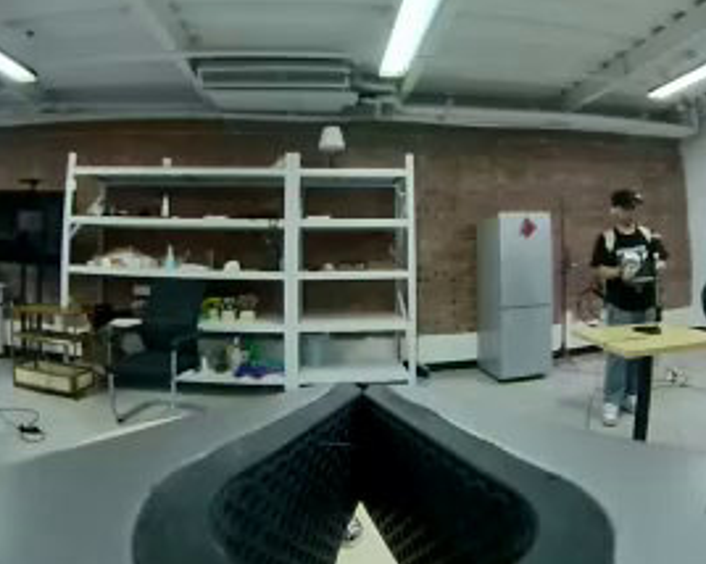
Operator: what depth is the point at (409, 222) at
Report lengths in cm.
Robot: 315.8cm.
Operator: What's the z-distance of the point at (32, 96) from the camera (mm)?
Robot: 3094mm.
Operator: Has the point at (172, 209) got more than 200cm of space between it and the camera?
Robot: Yes.
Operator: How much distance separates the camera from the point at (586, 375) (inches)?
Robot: 134.8in.
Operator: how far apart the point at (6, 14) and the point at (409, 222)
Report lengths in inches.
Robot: 139.7in.
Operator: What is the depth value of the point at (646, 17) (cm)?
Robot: 211.1cm.
